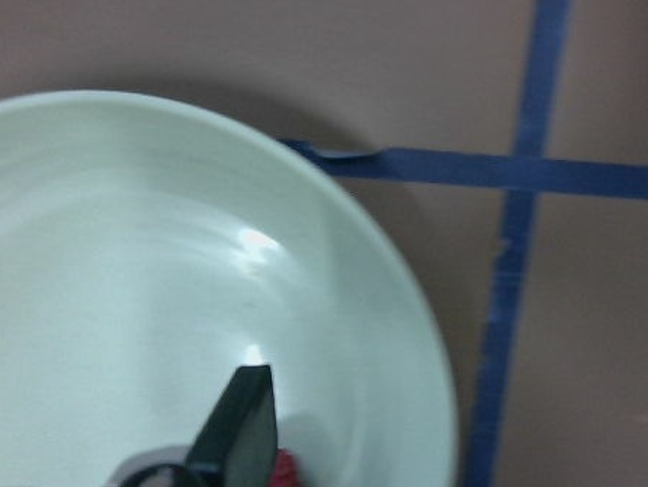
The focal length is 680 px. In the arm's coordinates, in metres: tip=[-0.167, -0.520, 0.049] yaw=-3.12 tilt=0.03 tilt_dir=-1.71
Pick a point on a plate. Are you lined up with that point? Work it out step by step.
Plate: pixel (146, 249)
Spot straight below the gripper: (468, 323)
Offset right in the picture ≈ -0.096 m
Offset up in the picture ≈ 0.024 m
Picture right, in the arm's axes = (cos(yaw), sin(yaw)) = (cos(-3.12), sin(-3.12)) = (-1.000, -0.022)
Picture up, in the arm's axes = (-sin(yaw), cos(yaw)) = (0.022, -1.000)
Move = offset right · picture right + offset up · picture up = -0.096 · (-1.000, -0.022) + 0.024 · (0.022, -1.000) = (0.097, -0.022) m
New position = tip + move = (-0.167, -0.520) + (0.097, -0.022) = (-0.070, -0.542) m
Length of the move = √(0.097² + (-0.022)²) = 0.099 m
Lined up (within 0.02 m)? 0.099 ≥ 0.02, so no
